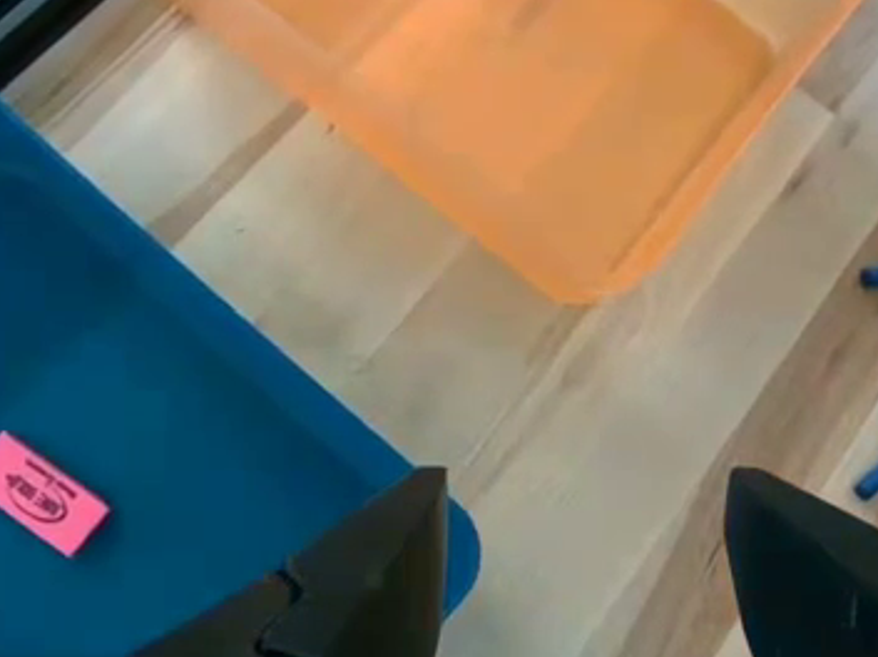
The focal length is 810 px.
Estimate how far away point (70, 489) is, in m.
0.28
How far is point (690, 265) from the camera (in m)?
0.35
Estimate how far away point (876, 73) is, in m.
0.39
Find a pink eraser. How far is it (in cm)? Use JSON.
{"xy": [38, 493], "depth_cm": 28.3}
